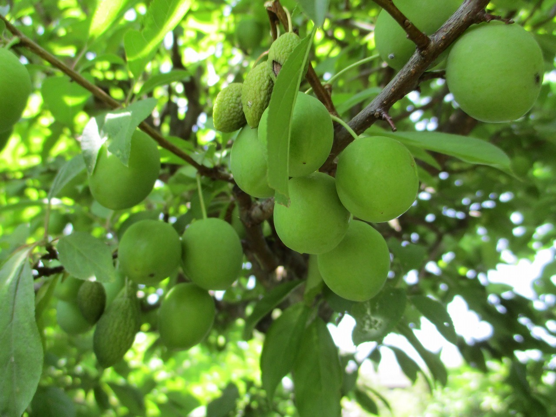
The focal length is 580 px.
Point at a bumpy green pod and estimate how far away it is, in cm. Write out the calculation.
Position in the image: (116, 330)
Edges: (101, 365), (131, 295)
Span in pixels = √((131 − 101)² + (365 − 295)²) = 76 px
Physical span ≈ 3.4 cm
Depth = focal length × physical span ÷ span in pixels = 580 × 3.4 ÷ 76 = 25.9 cm
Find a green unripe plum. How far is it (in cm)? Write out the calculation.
Position in the image: (494, 71)
Edges: (484, 120), (507, 25)
Span in pixels = √((507 − 484)² + (120 − 25)²) = 98 px
Physical span ≈ 3.1 cm
Depth = focal length × physical span ÷ span in pixels = 580 × 3.1 ÷ 98 = 18.3 cm
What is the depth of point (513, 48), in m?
0.178
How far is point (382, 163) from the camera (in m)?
0.178
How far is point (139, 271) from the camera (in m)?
0.242
